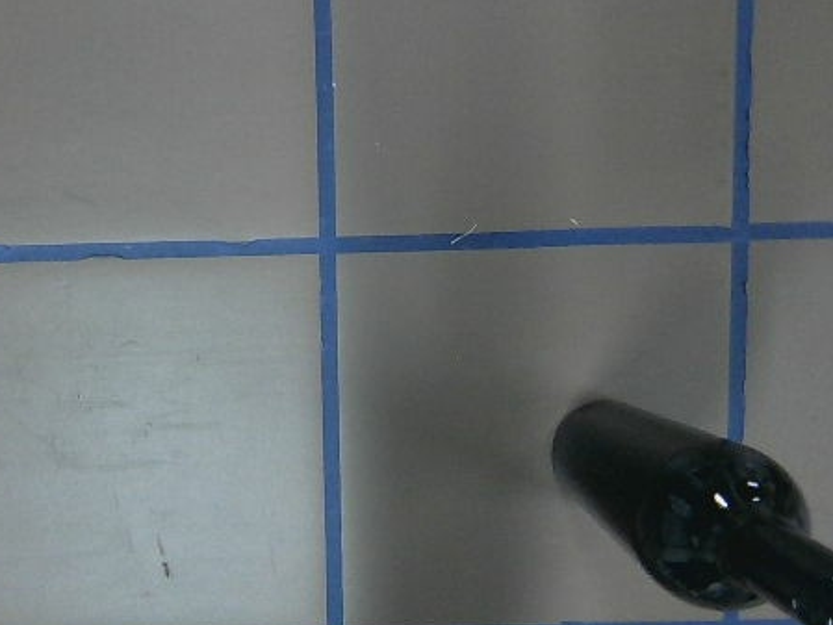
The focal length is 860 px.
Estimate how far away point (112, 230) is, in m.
0.509
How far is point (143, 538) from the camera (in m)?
0.526
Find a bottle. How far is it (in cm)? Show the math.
Pixel: (711, 516)
Endpoints: (701, 606), (755, 451)
Size in the image = √((755 - 701)² + (606 - 451)²) = 164 px
True size ≈ 6.9 cm
Distance = focal length · true size / size in the image = 860 · 6.9 / 164 = 36.2 cm
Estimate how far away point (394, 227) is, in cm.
50.6
